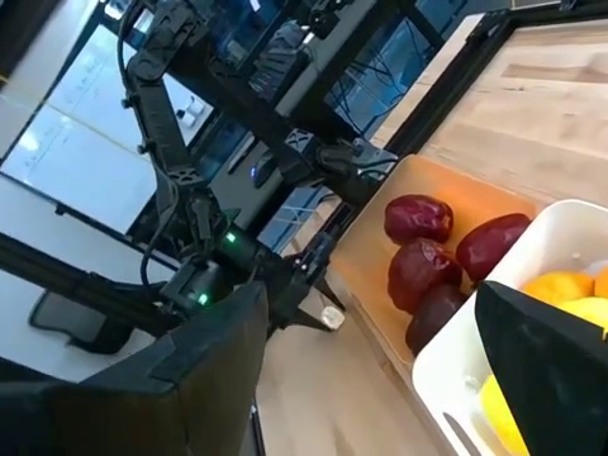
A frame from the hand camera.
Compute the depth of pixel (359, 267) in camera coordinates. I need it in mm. 590 mm
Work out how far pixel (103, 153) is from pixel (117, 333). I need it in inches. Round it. 57 in
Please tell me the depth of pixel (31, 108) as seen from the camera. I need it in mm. 3180 mm
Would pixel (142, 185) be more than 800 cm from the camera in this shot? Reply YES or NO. NO
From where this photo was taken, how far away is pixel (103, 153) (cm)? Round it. 324 cm
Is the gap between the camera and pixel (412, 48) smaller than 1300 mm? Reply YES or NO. NO
